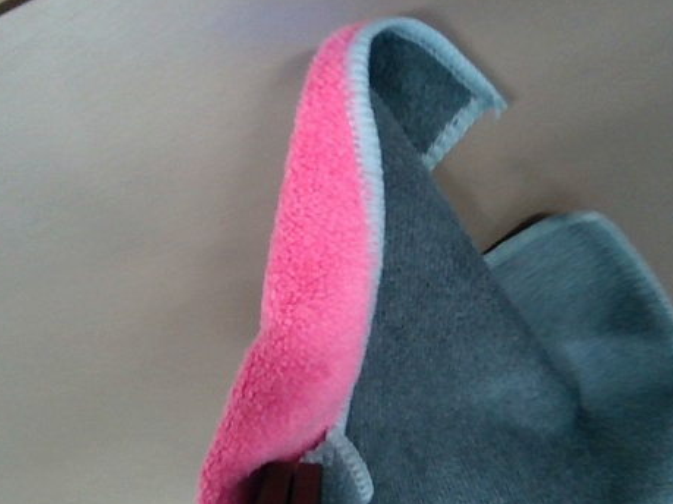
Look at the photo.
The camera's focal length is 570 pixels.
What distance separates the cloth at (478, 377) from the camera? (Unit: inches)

8.0 in.

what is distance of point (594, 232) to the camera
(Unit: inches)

7.7 in.

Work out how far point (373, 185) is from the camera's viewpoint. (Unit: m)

0.140 m.

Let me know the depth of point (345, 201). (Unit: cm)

14.1 cm.

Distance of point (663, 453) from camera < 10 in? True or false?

True.

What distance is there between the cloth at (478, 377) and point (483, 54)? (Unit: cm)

11.0 cm.

